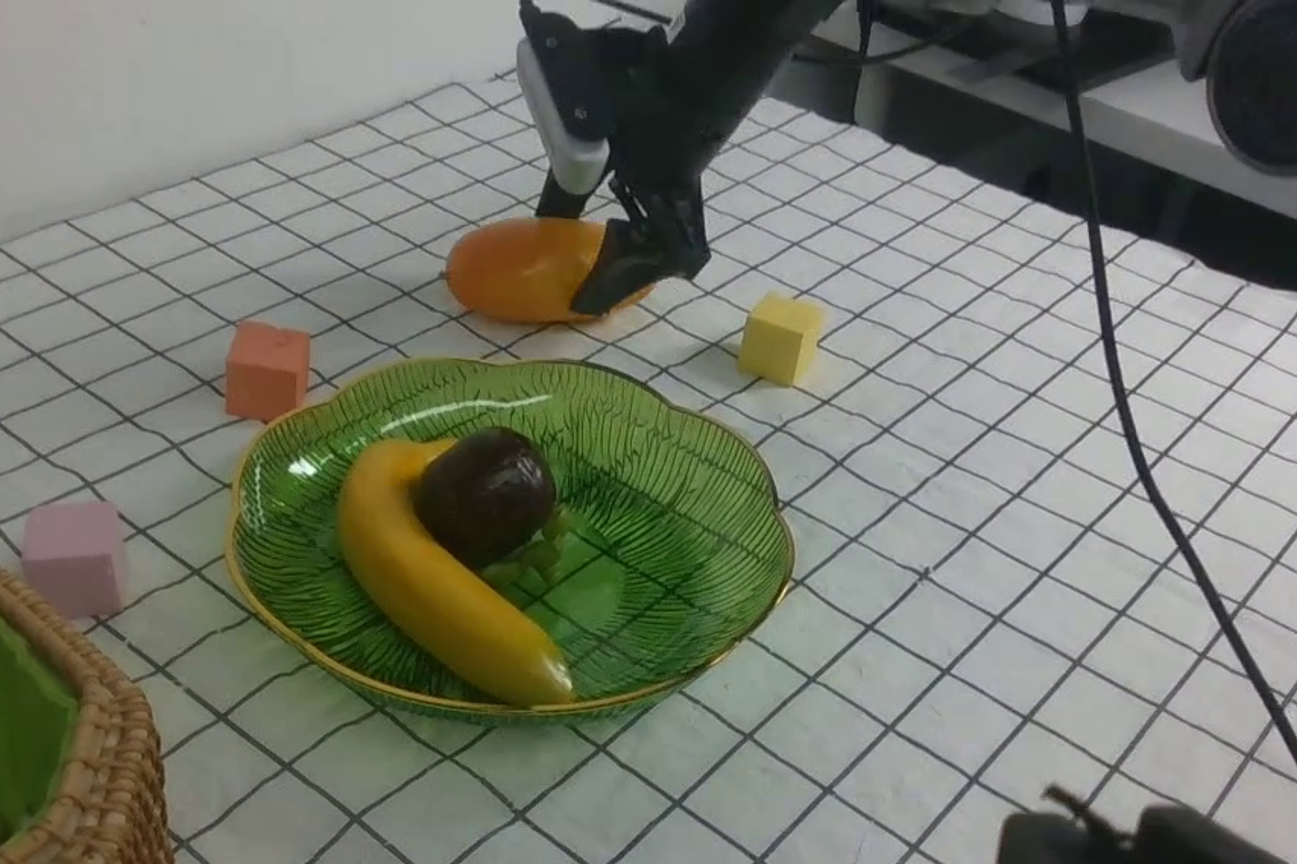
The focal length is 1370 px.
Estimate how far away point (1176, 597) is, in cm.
68.3
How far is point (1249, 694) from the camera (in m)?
0.630
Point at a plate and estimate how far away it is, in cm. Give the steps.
Position in the image: (662, 589)
Edges: (228, 535), (793, 548)
Size in pixels = √((793 − 228)² + (548 − 535)²) = 565 px
Physical size ≈ 25.2 cm
Distance from the camera = focal length × physical size ÷ size in pixels = 1370 × 25.2 ÷ 565 = 61.1 cm
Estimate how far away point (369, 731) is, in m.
0.563
